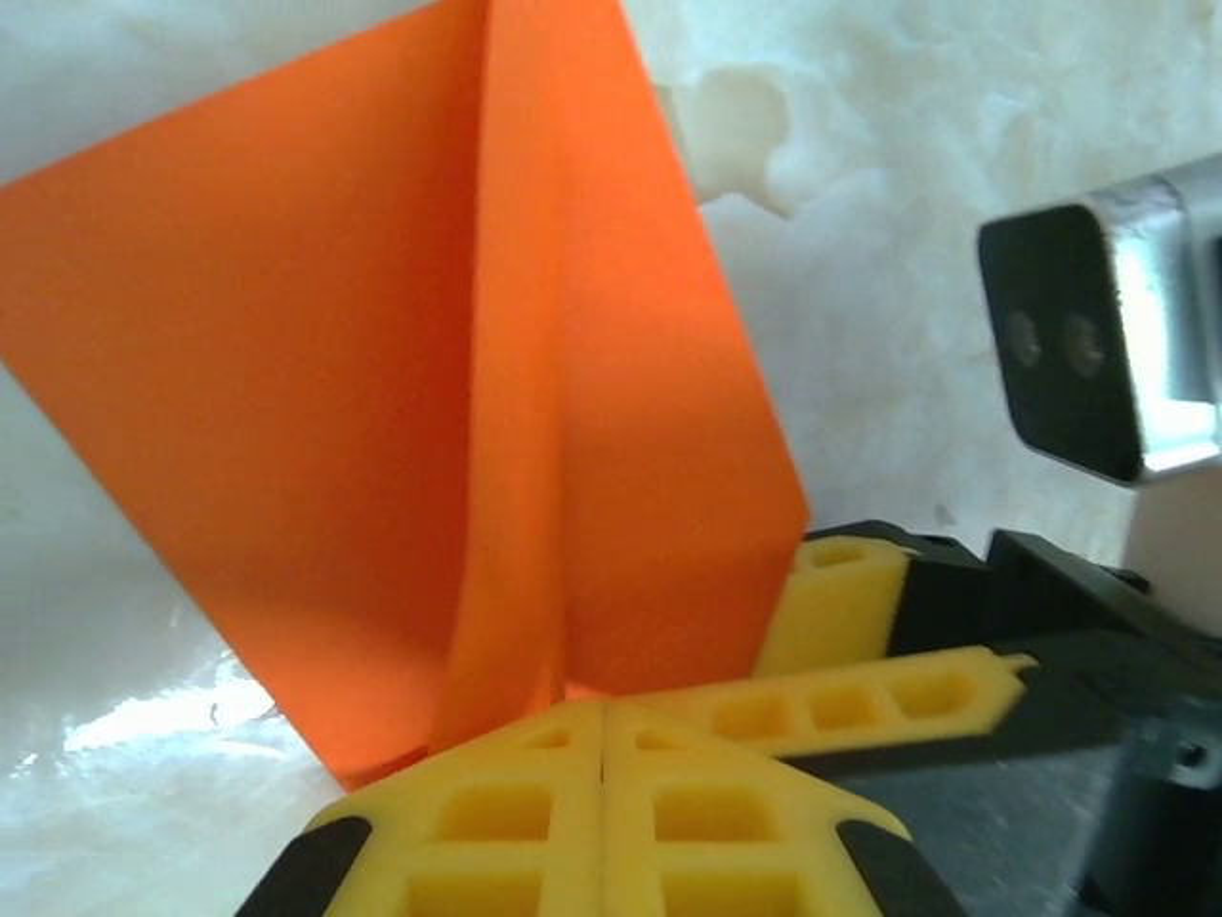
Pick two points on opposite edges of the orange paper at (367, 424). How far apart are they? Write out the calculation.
Actual span ~ 10.4 cm
Edges: (128, 516), (723, 288)
Span in the image = sqrt((723 - 128)**2 + (516 - 288)**2) = 637 px
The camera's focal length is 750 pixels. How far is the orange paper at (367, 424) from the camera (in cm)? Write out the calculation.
Depth = focal length * actual span / span in the image = 750 * 10.4 / 637 = 12.2 cm
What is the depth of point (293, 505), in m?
0.113
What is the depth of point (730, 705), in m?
0.094
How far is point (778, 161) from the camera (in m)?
0.154
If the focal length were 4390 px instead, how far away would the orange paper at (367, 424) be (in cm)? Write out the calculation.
Depth = focal length * actual span / span in the image = 4390 * 10.4 / 637 = 71.7 cm
